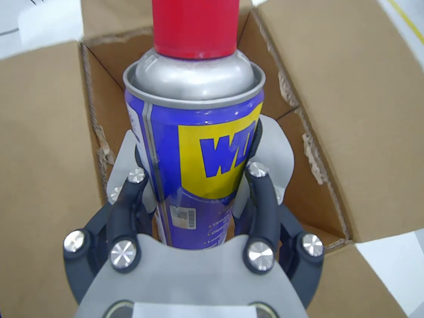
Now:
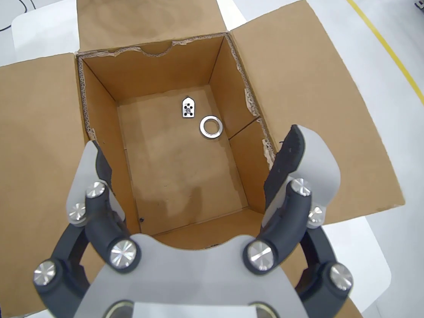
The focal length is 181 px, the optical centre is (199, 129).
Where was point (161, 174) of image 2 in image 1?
hidden
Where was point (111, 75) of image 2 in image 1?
[120, 65]
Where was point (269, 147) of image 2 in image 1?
[311, 144]
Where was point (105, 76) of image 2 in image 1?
[114, 66]
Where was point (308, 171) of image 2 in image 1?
moved
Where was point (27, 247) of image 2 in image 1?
[31, 265]
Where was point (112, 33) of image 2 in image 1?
[120, 14]
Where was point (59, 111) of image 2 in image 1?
[62, 107]
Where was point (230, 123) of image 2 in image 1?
hidden
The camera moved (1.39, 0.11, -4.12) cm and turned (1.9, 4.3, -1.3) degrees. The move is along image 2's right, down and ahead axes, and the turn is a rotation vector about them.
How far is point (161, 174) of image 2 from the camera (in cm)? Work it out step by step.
Match in image 1: hidden, so can't triangulate
Depth by eye ≈ 36.5 cm
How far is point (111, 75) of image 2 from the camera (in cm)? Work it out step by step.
Match in image 1: (120, 65)
Lens distortion: small
With the camera's turn undone = (120, 65) rotated by (-1.9, -4.3, 1.3) degrees = (106, 68)
Parallax in y = 68 − 75 = -7 px, too small to triangulate
Depth by eye ≈ 30.8 cm
